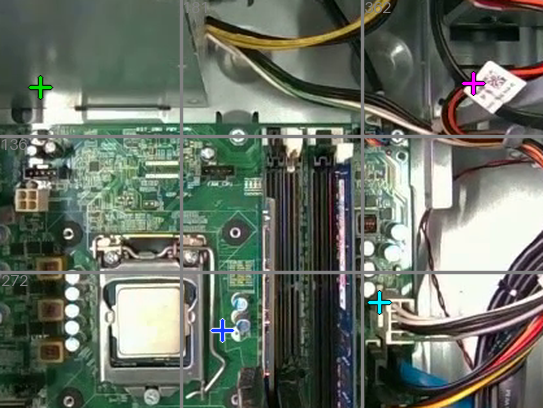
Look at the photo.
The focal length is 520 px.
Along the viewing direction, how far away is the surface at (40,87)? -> 192mm.
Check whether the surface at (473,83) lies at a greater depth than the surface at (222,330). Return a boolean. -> False
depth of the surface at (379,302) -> 227mm.
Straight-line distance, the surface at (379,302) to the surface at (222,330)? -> 71mm.
